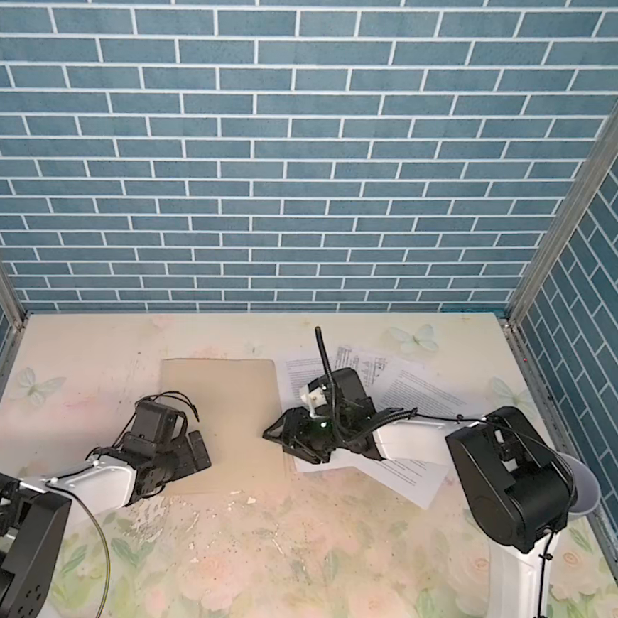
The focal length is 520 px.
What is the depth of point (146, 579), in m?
0.850
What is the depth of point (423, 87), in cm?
88.0
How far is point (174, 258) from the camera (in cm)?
116.2
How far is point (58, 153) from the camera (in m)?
0.971
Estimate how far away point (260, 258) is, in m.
1.163
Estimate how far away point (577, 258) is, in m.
1.065
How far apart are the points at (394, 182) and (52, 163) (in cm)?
65.7
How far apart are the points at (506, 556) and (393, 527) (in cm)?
34.7
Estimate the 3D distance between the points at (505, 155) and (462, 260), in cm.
24.6
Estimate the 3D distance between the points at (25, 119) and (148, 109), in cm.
22.1
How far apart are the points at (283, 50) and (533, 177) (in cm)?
54.5
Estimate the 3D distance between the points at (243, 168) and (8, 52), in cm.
42.5
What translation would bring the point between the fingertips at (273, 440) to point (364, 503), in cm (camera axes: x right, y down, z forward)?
16.3, 10.5, -4.7
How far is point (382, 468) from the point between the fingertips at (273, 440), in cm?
21.1
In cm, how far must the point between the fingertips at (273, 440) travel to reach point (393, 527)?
26.1
